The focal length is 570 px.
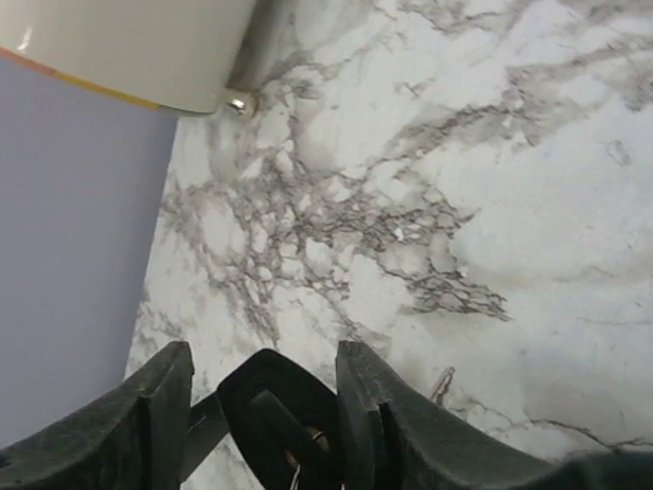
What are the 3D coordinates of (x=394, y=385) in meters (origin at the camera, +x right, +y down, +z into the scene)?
(0.013, 0.026, 0.106)

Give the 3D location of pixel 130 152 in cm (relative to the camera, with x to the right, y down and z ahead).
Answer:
(-25.1, -11.9, 72.0)

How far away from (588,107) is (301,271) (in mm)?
224

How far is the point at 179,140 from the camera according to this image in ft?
2.277

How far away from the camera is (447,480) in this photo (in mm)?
58

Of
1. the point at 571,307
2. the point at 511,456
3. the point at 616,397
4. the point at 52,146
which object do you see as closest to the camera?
the point at 511,456

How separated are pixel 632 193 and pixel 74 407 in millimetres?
749

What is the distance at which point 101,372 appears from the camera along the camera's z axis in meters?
0.765

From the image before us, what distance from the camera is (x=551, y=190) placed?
259 mm

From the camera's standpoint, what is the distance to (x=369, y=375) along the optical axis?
0.113 m

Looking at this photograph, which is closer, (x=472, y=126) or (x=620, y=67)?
(x=620, y=67)

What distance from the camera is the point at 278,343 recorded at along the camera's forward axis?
1.401 feet

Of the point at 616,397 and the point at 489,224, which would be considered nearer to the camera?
the point at 616,397

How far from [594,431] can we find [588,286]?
0.189 feet

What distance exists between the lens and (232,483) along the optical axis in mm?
449

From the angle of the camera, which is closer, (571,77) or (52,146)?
(571,77)

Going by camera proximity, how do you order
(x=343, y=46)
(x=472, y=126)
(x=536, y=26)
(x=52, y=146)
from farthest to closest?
(x=52, y=146)
(x=343, y=46)
(x=472, y=126)
(x=536, y=26)

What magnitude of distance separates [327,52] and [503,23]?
0.549 feet

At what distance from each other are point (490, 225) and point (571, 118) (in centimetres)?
5.9

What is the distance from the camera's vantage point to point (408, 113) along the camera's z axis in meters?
0.348

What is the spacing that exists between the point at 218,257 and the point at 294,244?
14.1 cm

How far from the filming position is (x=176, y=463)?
121 mm

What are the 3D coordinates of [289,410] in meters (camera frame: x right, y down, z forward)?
(-0.010, 0.043, 0.144)
